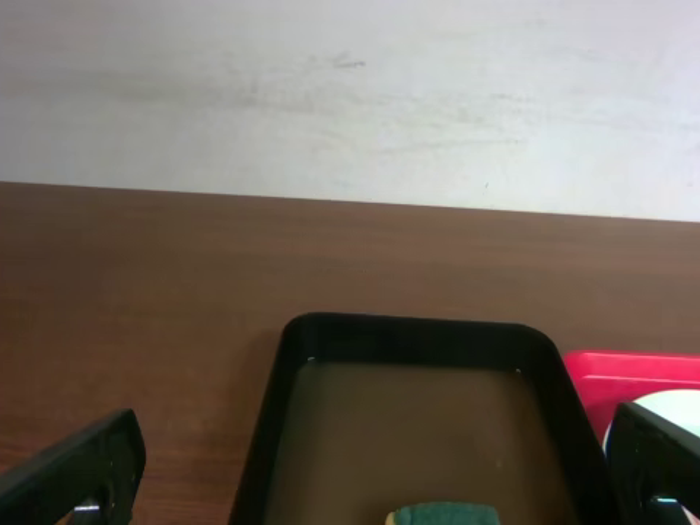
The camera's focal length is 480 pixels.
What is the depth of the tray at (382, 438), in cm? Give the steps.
Actual size ≈ 18.7 cm
Edge pixels: (258, 419), (586, 419)
Size in pixels = 586 - 258 = 328 px
Distance from the camera = focal length × actual size / size in pixels = 480 × 18.7 / 328 = 27.4 cm
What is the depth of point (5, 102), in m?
0.568
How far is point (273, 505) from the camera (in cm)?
24.4
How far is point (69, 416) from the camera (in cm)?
28.4
